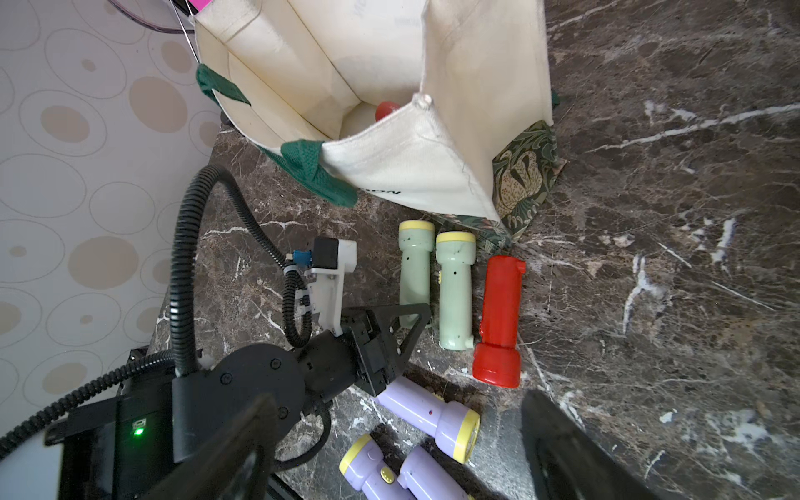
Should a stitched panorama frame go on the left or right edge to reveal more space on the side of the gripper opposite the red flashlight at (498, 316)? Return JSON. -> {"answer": "left"}
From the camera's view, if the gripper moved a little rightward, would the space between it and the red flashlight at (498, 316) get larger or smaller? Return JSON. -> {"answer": "smaller"}
